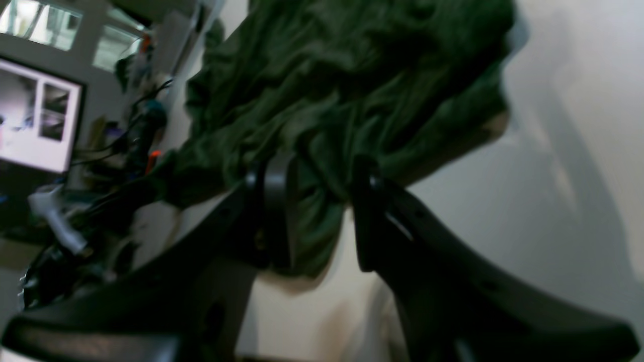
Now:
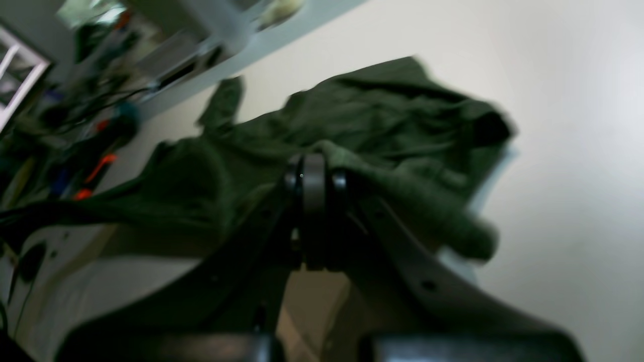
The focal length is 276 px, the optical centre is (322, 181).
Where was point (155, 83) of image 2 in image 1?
[170, 77]
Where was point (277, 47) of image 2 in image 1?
out of view
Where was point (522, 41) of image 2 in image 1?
out of view
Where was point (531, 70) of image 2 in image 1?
out of view
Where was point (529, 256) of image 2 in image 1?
out of view
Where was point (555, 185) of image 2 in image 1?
out of view
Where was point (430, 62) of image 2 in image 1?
out of view
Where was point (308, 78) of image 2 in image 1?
out of view
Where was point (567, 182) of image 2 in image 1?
out of view
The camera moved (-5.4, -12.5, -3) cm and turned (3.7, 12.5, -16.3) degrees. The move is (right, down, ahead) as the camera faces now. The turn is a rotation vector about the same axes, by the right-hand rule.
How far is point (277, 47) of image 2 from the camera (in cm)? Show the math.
Match in image 1: out of view, so can't triangulate
Depth by eye: about 46.5 cm
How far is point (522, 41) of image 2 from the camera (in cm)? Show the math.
Match in image 1: out of view, so can't triangulate
Depth by eye: about 25.2 cm
